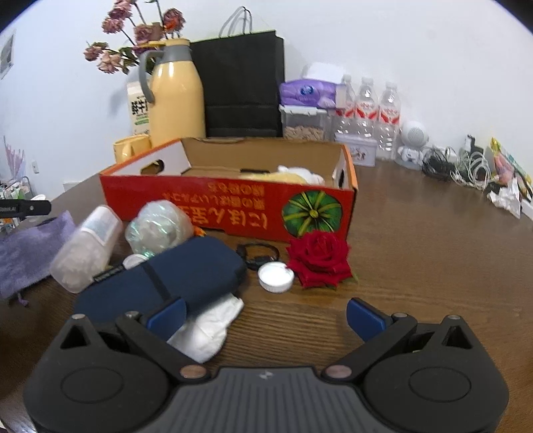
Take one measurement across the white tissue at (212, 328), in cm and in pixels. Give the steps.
True size ≈ 2.6 cm
Edges: (197, 314), (225, 340)
Size in the image = sqrt((225 - 197)^2 + (340 - 314)^2) = 38 px
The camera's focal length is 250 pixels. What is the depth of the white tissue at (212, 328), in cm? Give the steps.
Distance = focal length * true size / size in the image = 250 * 2.6 / 38 = 17.1 cm
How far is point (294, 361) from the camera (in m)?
0.15
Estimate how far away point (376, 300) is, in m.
0.19
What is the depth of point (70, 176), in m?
0.98
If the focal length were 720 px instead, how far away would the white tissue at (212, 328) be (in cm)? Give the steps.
Distance = focal length * true size / size in the image = 720 * 2.6 / 38 = 49.3 cm
